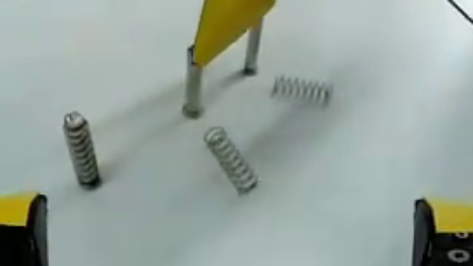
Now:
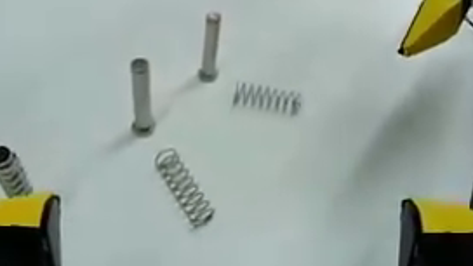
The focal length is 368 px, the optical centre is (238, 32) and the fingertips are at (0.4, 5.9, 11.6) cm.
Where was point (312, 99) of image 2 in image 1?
[343, 92]
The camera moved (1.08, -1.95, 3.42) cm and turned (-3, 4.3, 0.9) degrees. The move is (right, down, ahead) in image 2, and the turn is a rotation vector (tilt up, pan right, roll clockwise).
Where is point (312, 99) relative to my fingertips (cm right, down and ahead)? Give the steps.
In image 1: (343, 92)
Lens distortion: small
With the camera's turn undone = (343, 92) rotated by (3, -4.3, -0.9) degrees = (314, 70)
Parallax in y = 70 - 99 = -29 px
Pixels from centre = 70 - 32 = 38 px
Depth = (focal length * move down - pixels from centre * move ahead) / parallax = (368 * (-1.95) - 38 * 3.42) / (-29) = (-717.6 - 129.96) / (-29) = -847.56 / (-29) = 29.2 cm
Right of the camera ≈ 6.0 cm
Down from the camera ≈ 5.5 cm
From the fingertips = (right, down, depth) - fingertips = (6.0, 5.5, 29.2) - (0.4, 5.9, 11.6) = (5.6, -0.4, 17.6) cm
Between the fingers? no
